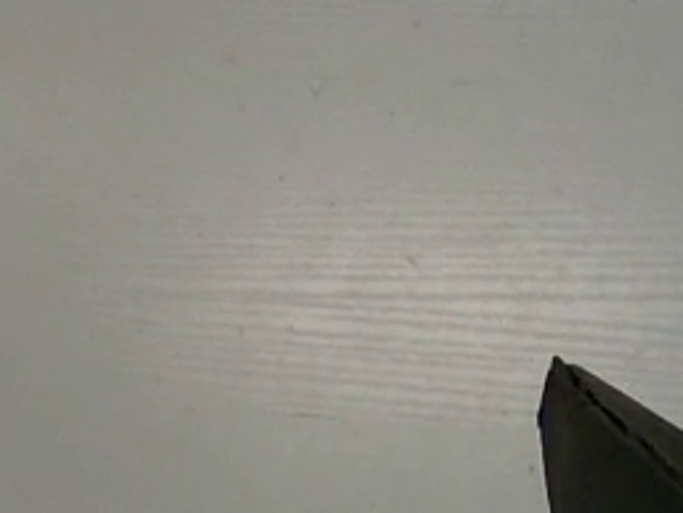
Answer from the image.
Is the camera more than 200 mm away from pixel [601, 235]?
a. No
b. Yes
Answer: b
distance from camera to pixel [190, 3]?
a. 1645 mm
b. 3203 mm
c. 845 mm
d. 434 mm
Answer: d
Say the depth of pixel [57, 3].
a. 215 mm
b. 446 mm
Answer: b
